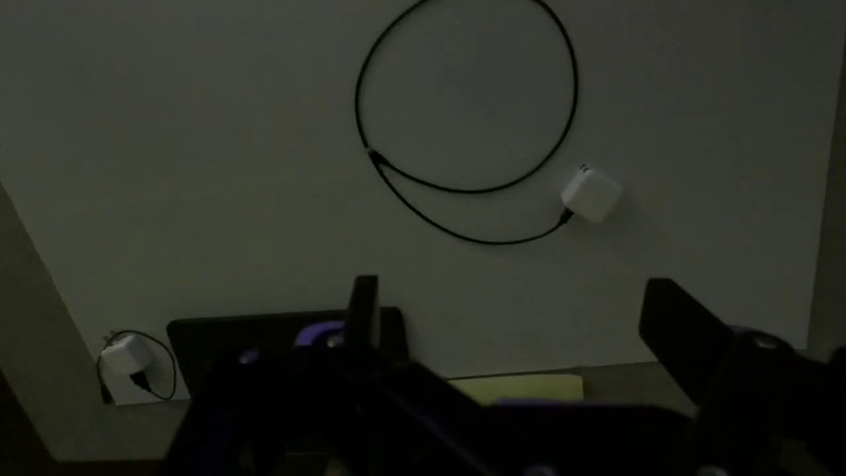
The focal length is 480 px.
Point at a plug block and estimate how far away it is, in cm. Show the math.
Pixel: (593, 194)
Edges: (569, 181), (614, 208)
Span in the image = sqrt((614 - 569)^2 + (208 - 181)^2) = 52 px
Real span ≈ 5.2 cm
Distance = focal length * real span / span in the image = 480 * 5.2 / 52 = 48.0 cm
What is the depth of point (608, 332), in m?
0.569
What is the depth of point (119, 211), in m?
0.580
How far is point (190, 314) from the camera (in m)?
0.628
